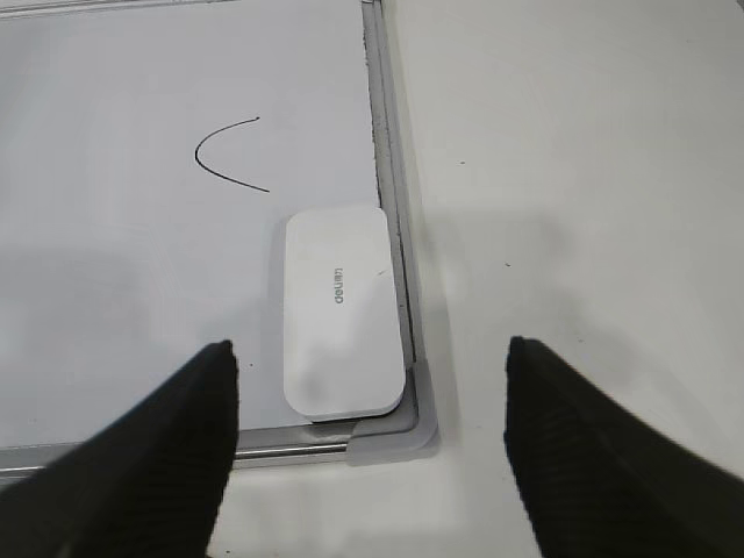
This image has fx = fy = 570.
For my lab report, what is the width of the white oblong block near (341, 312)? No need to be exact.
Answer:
7cm, roughly.
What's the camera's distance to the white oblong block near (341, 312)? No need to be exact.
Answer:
I'd estimate 32cm.
